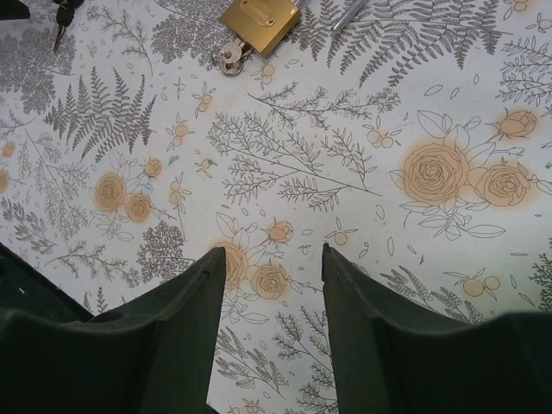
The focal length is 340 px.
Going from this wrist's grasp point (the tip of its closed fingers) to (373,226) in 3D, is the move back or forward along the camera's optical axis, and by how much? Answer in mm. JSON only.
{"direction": "forward", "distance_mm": 88}

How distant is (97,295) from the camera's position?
0.33 m

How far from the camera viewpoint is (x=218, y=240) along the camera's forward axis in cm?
28.2

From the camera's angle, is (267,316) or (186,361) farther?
(267,316)

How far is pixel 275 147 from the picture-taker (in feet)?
0.89

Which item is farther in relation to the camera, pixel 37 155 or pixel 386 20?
pixel 37 155

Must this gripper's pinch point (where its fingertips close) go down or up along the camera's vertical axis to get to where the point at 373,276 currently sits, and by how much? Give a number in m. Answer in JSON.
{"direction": "down", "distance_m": 0.026}

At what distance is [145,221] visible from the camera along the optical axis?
312 millimetres

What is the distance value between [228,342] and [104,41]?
32.8cm

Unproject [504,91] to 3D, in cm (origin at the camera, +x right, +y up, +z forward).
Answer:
(14.7, 7.6, 21.5)

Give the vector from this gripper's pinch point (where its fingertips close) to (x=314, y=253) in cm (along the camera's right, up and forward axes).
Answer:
(3.0, -1.2, 10.2)

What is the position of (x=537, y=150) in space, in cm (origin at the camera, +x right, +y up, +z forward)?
(16.0, 3.7, 20.6)

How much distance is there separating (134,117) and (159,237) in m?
0.12

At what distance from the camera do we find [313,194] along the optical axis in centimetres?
25.5

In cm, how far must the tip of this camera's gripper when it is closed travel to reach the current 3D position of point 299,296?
11.4

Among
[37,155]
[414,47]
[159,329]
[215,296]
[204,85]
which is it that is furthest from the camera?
[37,155]

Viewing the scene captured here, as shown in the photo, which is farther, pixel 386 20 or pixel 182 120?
pixel 182 120

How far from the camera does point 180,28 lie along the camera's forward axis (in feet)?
1.04

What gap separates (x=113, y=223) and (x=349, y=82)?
25.0 cm

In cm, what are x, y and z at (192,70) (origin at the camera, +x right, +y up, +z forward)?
(-7.6, 12.8, 30.7)

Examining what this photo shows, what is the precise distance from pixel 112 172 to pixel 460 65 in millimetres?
310

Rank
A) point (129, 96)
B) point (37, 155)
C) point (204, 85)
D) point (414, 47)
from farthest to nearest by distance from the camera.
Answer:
1. point (37, 155)
2. point (129, 96)
3. point (204, 85)
4. point (414, 47)

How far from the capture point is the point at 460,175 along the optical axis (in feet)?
0.72

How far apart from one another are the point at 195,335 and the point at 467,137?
0.21m

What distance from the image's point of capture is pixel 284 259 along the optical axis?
0.851 ft

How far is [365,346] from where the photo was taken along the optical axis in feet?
0.25

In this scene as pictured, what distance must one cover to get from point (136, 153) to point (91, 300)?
0.492 ft
